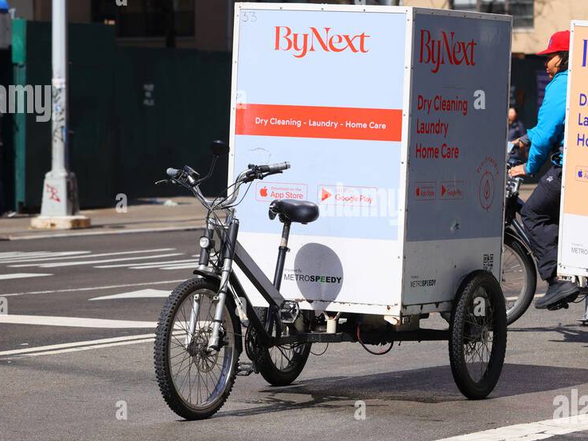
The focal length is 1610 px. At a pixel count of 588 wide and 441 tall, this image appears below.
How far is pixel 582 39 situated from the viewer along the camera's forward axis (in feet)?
39.3

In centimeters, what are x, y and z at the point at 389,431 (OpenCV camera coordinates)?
(53, 116, 886)

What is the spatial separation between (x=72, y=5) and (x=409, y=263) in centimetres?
5403

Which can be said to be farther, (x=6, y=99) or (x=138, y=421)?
(x=6, y=99)

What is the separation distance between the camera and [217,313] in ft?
30.0

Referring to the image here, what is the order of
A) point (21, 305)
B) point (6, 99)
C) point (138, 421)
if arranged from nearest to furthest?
1. point (138, 421)
2. point (21, 305)
3. point (6, 99)

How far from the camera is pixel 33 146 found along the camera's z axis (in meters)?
28.3

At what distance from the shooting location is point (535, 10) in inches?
2151

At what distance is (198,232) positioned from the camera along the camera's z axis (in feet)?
82.6

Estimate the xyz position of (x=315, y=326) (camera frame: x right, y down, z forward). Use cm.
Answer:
(13, 66, 994)

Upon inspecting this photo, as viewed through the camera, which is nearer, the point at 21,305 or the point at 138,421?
the point at 138,421

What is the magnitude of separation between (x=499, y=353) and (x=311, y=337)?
121 centimetres

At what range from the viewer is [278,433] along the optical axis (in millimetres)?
8833

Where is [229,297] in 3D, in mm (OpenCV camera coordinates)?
(-374, 446, 9363)

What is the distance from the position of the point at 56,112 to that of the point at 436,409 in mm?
17297

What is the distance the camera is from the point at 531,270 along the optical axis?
42.3ft

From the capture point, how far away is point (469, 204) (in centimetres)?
1025

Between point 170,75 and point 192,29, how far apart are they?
2738 cm

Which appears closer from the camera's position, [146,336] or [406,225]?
[406,225]

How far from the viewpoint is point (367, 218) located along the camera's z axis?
980 centimetres

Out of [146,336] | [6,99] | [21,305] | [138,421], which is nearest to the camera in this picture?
[138,421]

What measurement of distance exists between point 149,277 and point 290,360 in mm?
7186

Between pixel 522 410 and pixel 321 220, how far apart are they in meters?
1.69
